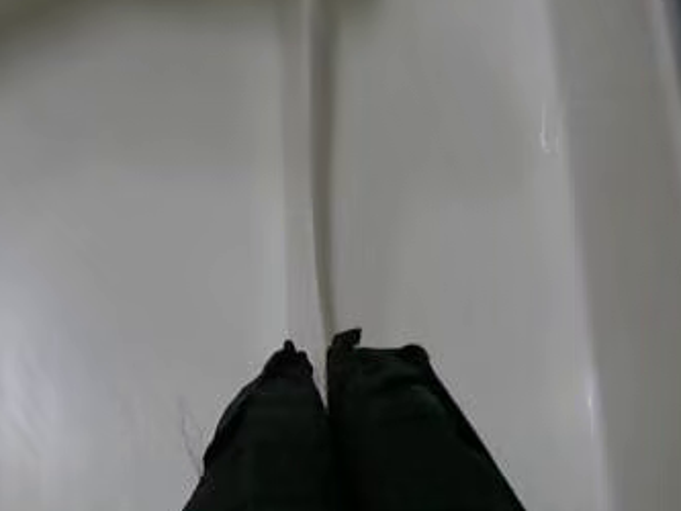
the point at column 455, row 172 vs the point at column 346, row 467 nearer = the point at column 346, row 467
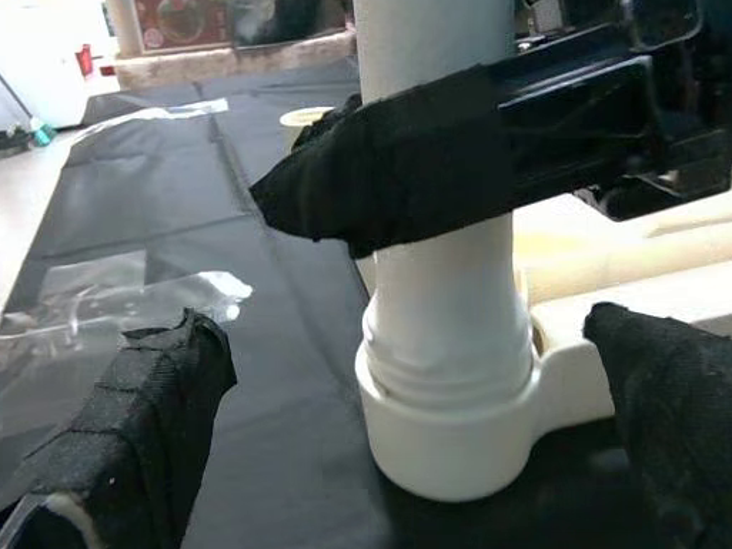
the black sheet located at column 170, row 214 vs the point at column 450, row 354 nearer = the point at column 450, row 354
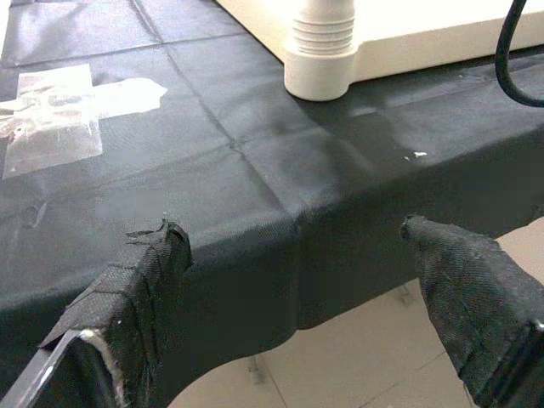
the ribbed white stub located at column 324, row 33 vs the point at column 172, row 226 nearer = the point at column 172, row 226
